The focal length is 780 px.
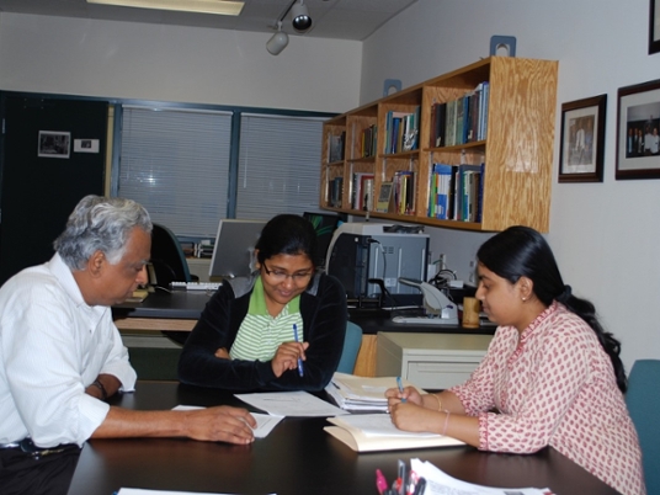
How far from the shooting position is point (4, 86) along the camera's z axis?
6932 mm

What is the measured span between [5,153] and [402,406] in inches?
242

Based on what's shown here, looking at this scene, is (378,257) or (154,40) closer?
(378,257)

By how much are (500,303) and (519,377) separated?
0.19 metres

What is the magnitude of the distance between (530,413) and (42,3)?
6059mm

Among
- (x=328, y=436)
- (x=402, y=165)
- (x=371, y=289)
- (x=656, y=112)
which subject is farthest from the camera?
(x=402, y=165)

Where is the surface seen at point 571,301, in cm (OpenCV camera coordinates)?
(63, 14, 203)

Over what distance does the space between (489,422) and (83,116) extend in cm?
612

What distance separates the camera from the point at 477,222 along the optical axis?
147 inches

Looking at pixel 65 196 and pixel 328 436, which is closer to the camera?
pixel 328 436

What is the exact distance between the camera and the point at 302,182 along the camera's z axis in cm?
765

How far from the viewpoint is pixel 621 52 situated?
10.4 feet

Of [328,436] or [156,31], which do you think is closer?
[328,436]

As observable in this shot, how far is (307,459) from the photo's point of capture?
165 centimetres

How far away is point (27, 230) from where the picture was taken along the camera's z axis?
7.03m

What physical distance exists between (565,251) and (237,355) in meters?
1.72

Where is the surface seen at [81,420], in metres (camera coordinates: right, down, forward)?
(-0.55, 0.38, 1.71)

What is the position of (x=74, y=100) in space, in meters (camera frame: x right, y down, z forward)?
(-2.33, -1.34, 7.04)

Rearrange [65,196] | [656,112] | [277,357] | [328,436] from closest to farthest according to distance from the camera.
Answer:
1. [328,436]
2. [277,357]
3. [656,112]
4. [65,196]

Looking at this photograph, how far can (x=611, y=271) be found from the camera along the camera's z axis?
3197mm

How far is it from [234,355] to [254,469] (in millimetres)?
1032

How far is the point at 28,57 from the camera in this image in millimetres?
6985

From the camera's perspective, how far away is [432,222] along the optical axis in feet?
14.0
